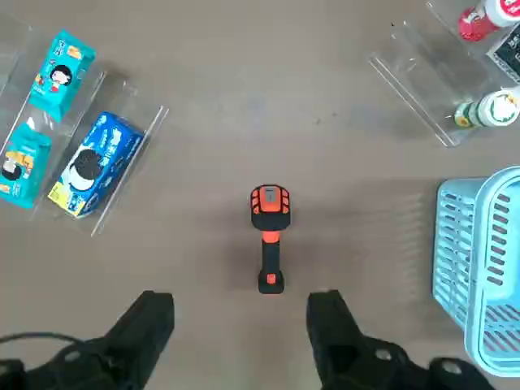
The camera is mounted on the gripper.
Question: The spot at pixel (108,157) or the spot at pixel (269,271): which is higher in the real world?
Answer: The spot at pixel (108,157).

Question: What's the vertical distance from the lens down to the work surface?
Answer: 608 mm.

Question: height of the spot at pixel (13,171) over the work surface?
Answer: 129 mm.

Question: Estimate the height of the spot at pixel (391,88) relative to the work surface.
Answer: 0 mm.

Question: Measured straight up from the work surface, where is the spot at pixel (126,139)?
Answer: 84 mm.

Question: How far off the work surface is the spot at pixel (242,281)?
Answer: 0 mm.

